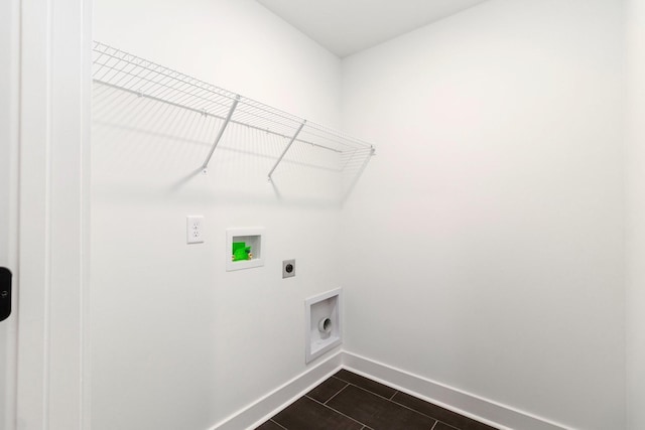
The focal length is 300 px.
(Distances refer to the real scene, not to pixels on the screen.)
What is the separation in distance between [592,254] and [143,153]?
2023 mm

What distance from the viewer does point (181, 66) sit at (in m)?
1.33

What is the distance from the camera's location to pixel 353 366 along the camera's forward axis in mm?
2186

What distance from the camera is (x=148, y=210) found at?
1231mm

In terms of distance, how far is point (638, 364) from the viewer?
113 cm

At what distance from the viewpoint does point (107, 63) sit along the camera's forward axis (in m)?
1.12

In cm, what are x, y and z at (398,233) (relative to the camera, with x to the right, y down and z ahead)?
(50, 12, 198)

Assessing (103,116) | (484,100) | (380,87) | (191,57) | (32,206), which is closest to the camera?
(32,206)

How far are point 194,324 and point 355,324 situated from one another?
1202 mm

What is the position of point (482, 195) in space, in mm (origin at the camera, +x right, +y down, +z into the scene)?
(885, -106, 1658)

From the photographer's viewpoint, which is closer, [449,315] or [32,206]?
[32,206]

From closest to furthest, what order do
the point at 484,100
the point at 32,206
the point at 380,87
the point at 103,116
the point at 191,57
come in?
the point at 32,206 < the point at 103,116 < the point at 191,57 < the point at 484,100 < the point at 380,87

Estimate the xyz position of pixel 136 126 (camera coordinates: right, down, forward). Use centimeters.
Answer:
(-74, -35, 120)

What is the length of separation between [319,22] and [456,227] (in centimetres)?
149

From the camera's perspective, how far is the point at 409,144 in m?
1.92

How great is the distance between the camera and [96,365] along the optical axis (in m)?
1.10

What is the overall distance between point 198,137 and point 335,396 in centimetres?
170

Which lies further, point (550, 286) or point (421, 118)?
point (421, 118)

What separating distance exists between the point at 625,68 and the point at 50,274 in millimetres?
2062

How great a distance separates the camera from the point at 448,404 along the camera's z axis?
1771mm

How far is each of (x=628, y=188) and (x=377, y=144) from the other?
4.18ft

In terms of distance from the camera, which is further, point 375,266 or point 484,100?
point 375,266

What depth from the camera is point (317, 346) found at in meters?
2.08
